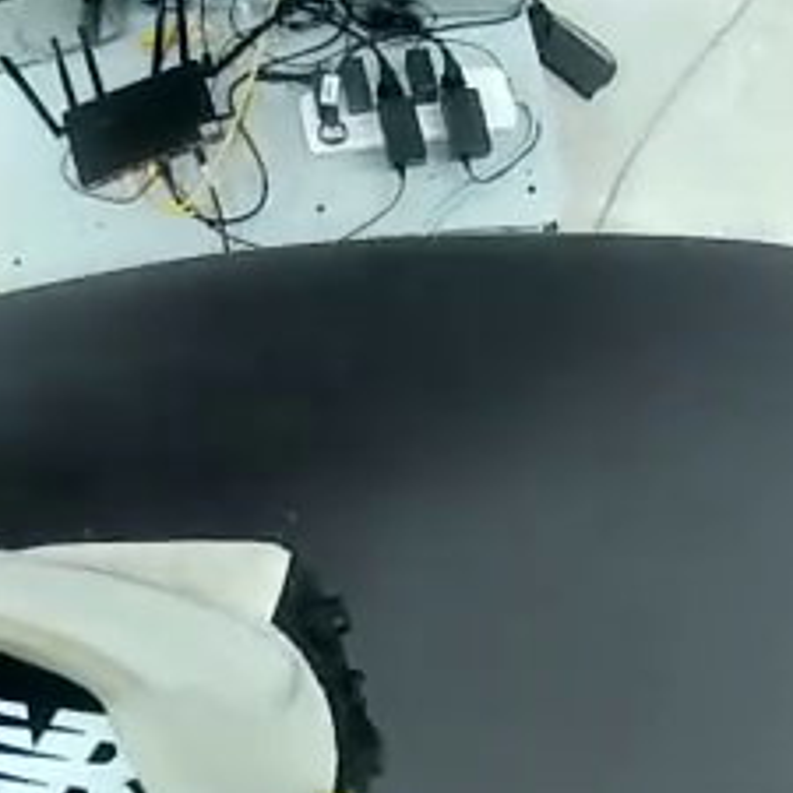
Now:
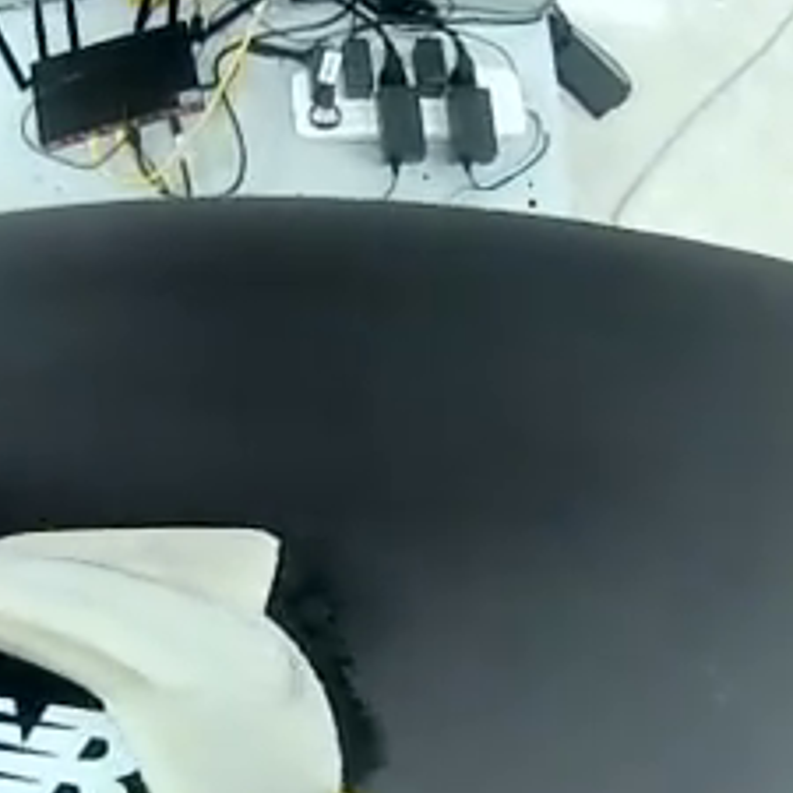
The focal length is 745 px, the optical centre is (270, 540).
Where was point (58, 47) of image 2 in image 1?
[84, 95]
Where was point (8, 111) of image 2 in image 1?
[48, 156]
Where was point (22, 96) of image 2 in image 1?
[59, 142]
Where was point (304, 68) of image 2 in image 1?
[309, 90]
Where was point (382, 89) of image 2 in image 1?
[381, 102]
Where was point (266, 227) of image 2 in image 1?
[247, 277]
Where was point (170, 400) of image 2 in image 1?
[197, 399]
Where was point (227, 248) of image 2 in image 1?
[223, 295]
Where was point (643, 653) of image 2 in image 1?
[552, 546]
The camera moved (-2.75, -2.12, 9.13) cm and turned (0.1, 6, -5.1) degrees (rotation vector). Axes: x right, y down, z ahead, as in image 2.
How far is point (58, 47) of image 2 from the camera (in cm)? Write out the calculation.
In image 1: (84, 95)
Lens distortion: too large to triangulate
Estimated depth ~ 74.7 cm
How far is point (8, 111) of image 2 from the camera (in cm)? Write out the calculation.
In image 1: (48, 156)
Lens distortion: too large to triangulate
Estimated depth ~ 78.2 cm
